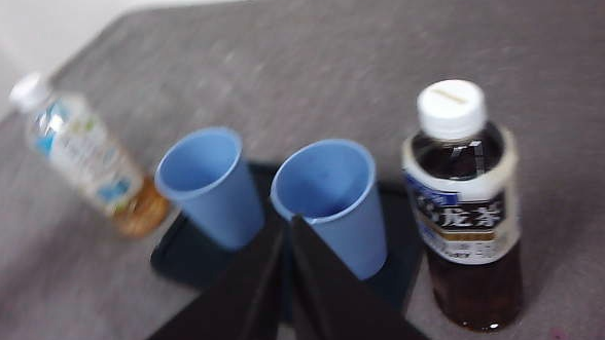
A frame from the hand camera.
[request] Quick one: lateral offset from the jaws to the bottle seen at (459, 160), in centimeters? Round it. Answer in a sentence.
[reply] To line the gripper up with the bottle seen at (459, 160), it needs to move 9 cm right.
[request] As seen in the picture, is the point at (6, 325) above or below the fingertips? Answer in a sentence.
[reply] In the picture, the point at (6, 325) is below the fingertips.
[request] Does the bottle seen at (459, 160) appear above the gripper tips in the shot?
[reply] Yes.
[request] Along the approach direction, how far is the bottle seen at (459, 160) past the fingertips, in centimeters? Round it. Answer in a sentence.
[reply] The remaining forward travel before the fingers are even with the bottle seen at (459, 160) is 12 cm.
